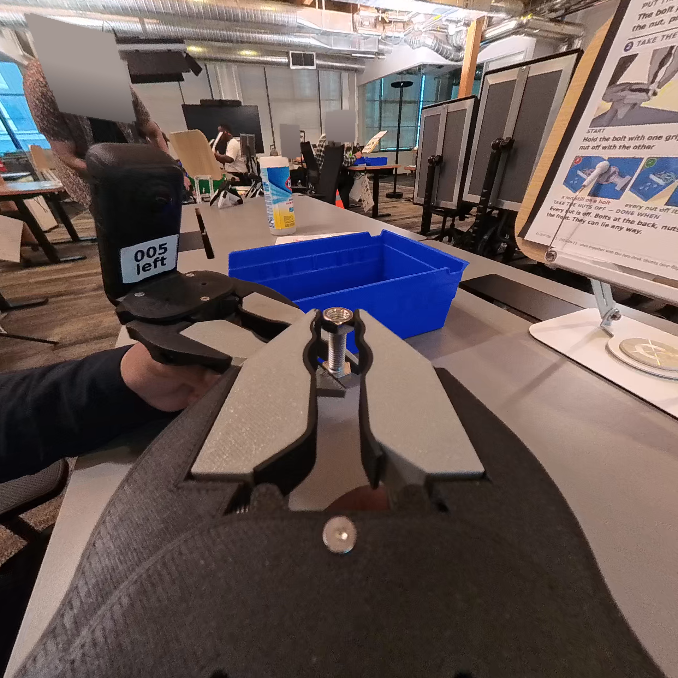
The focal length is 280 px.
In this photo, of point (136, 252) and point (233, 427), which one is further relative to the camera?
point (136, 252)

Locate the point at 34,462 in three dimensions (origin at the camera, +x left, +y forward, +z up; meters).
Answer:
(0.277, 0.259, -0.112)

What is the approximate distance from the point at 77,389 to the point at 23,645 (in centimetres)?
16.3

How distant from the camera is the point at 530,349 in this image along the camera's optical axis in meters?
0.379

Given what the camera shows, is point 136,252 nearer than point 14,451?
Yes

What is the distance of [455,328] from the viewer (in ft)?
1.401

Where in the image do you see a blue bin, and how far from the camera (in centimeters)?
(385, 308), 35.2 centimeters

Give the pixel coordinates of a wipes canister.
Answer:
(278,197)

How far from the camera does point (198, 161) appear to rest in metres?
1.591

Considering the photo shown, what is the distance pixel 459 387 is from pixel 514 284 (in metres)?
0.567

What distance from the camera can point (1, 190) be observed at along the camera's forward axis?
8.889 ft

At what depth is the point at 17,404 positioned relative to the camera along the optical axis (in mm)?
245

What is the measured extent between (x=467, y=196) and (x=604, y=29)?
66.5 cm

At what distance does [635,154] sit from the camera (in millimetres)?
264

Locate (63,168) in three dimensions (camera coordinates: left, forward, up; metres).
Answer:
(1.615, 1.665, 0.997)

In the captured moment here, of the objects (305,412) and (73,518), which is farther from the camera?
(73,518)

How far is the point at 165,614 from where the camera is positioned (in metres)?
0.041

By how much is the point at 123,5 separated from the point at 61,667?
270.40 inches

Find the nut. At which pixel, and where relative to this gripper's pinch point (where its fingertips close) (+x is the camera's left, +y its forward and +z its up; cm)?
(337, 316), offset (0.0, -0.9, -0.3)

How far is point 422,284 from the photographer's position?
0.351 meters
